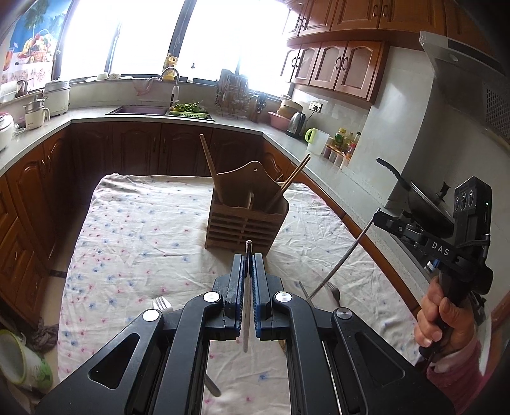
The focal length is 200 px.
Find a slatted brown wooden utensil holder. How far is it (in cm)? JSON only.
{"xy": [236, 221], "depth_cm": 37.8}
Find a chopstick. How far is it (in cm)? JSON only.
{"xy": [300, 167], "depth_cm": 39.7}
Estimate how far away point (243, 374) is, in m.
0.215
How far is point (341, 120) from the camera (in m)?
1.324
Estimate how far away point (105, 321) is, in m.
0.212
